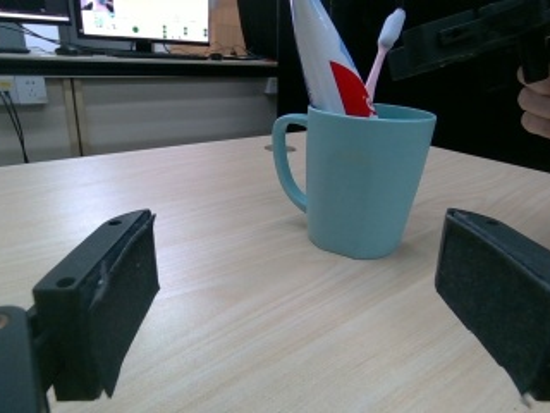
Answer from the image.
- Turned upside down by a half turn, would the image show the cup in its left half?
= yes
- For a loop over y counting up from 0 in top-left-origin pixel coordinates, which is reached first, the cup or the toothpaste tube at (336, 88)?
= the toothpaste tube
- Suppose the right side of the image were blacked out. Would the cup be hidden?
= yes
